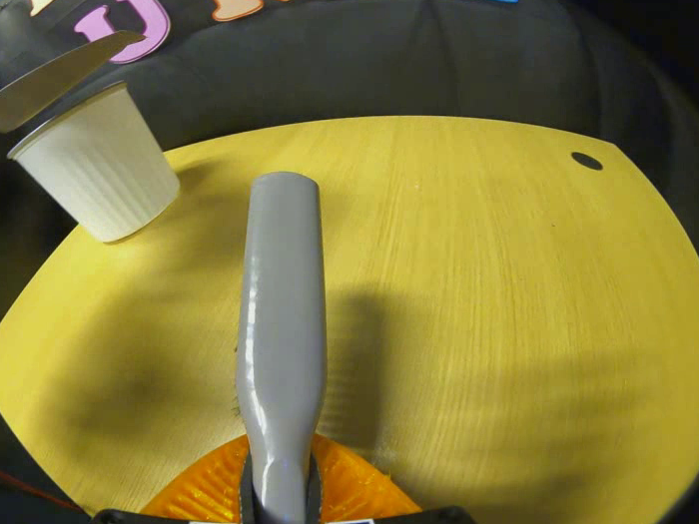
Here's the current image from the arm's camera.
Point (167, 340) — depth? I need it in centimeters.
21.7 cm

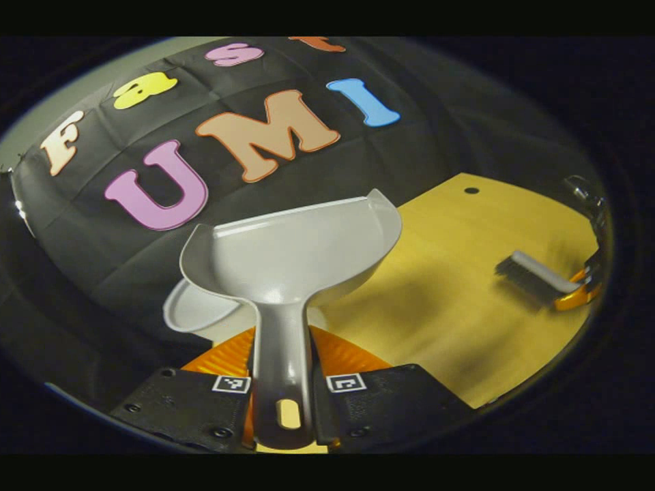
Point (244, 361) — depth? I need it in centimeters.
8.4 cm

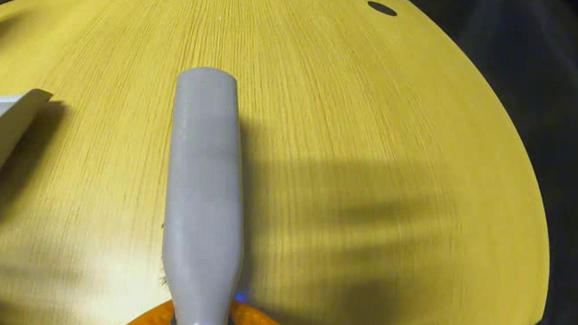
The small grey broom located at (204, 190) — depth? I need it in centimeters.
11.2 cm

